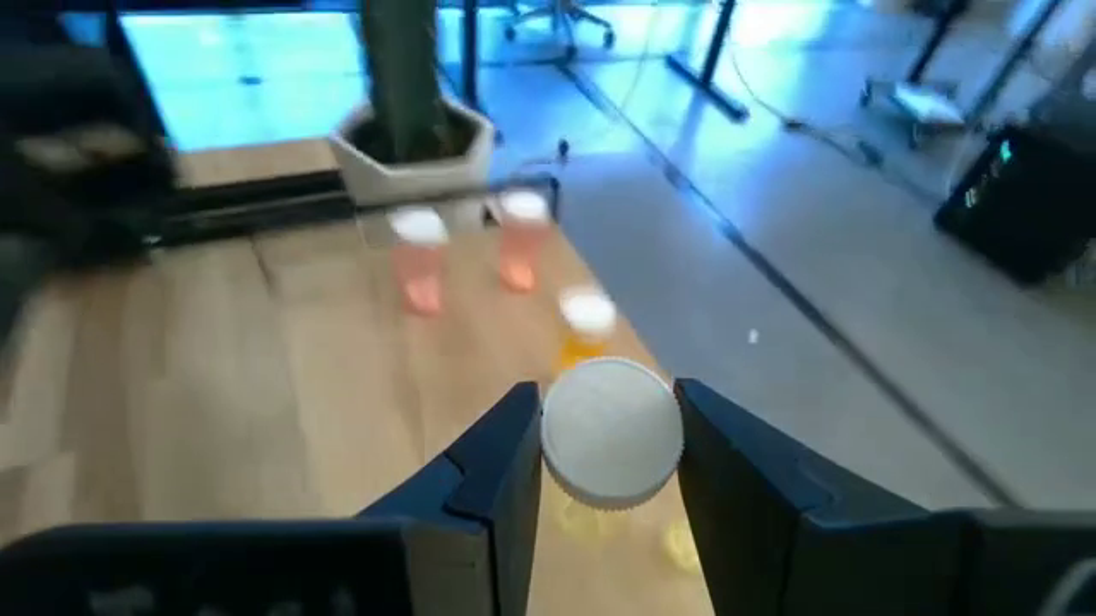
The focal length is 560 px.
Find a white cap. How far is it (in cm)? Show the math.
Position in the image: (610, 425)
Edge pixels: (612, 358), (612, 507)
Span in pixels = 507 - 358 = 149 px
Real span ≈ 2.6 cm
Depth = focal length · real span / span in pixels = 560 · 2.6 / 149 = 9.8 cm
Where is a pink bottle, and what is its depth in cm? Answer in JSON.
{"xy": [526, 221], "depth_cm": 32.3}
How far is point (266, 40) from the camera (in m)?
2.94
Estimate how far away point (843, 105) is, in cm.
318.9
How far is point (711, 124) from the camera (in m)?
2.81
